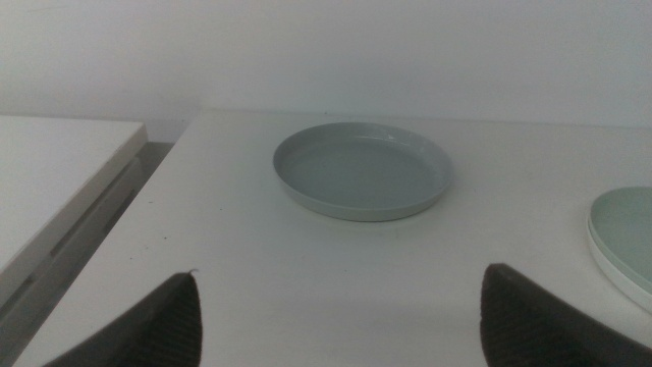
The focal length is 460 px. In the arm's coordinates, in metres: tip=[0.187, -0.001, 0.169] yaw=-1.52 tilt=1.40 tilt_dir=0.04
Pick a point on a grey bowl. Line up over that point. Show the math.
Grey bowl: pixel (363, 171)
Going straight down, the gripper lands: below the picture
Gap right in the picture ≈ 0.045 m
Gap up in the picture ≈ 0.332 m
Picture right, in the arm's axes = (cos(yaw), sin(yaw)) = (cos(-1.52), sin(-1.52)) = (0.051, -0.999)
Picture up, in the arm's axes = (-sin(yaw), cos(yaw)) = (0.999, 0.051)
Move = gap right × picture right + gap up × picture up = 0.045 × (0.051, -0.999) + 0.332 × (0.999, 0.051) = (0.334, -0.028) m
New position = tip + move = (0.187, -0.001) + (0.334, -0.028) = (0.521, -0.029) m
Length of the move = √(0.334² + (-0.028)²) = 0.335 m
Lined up before moving (within 0.02 m)? 0.335 ≥ 0.02, so no
